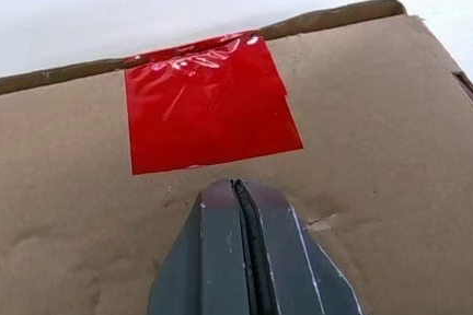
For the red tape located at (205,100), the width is 4.4 cm.
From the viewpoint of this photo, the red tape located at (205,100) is 12.1 cm away.
